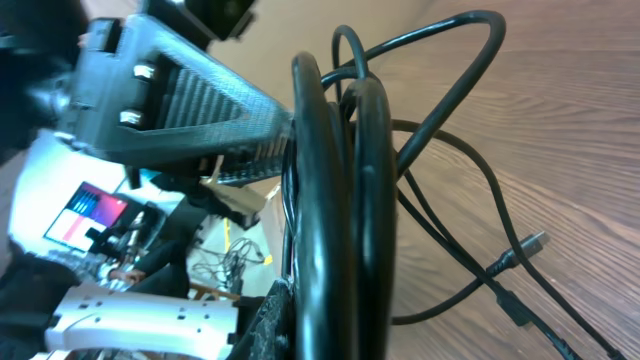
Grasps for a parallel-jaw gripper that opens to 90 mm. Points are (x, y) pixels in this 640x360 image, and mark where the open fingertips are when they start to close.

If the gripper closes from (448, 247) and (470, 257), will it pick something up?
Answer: No

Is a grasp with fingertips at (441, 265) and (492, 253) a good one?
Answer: Yes

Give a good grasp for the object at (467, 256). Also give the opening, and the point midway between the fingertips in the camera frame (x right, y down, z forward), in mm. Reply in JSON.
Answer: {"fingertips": [[452, 266], [473, 246]], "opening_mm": 37, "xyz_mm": [187, 101, 416]}

